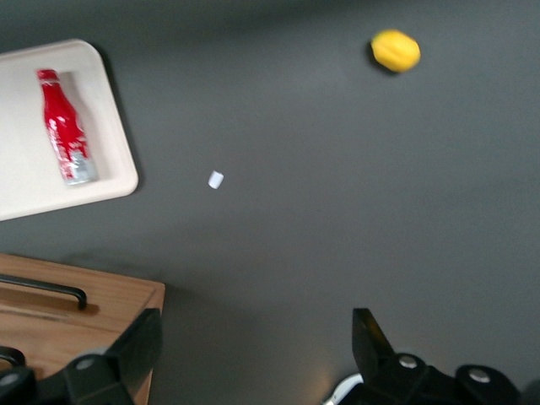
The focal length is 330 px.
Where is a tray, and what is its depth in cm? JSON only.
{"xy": [25, 177], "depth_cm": 59.3}
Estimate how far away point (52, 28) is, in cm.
53.8
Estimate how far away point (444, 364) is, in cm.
73.8
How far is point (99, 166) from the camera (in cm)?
59.3
